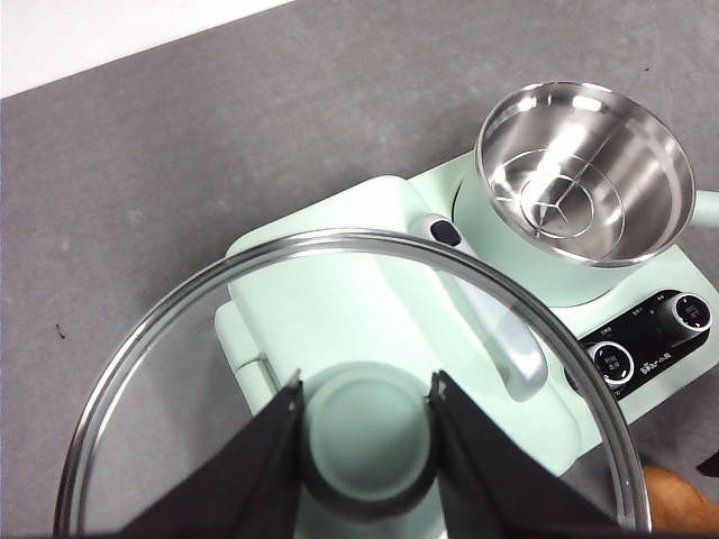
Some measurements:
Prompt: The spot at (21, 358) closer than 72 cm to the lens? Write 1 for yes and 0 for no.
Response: 1

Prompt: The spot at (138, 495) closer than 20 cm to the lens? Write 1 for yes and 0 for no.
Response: 0

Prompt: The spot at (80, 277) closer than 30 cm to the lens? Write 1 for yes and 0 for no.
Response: 0

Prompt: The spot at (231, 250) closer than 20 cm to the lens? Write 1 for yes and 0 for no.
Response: 0

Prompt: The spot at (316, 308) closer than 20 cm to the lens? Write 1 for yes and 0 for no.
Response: 0

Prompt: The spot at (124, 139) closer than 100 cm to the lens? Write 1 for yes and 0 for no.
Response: 1

